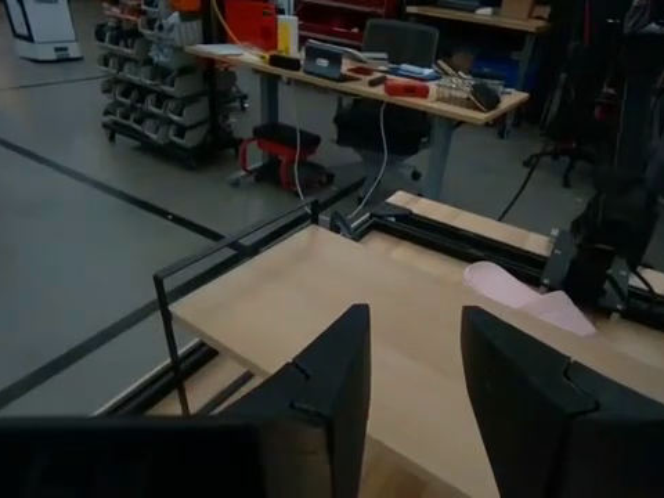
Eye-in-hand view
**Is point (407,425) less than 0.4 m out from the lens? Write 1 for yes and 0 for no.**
1

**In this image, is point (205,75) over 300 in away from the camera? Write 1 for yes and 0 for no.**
0

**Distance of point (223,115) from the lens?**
Its depth is about 3401 mm.

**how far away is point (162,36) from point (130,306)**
1730 mm

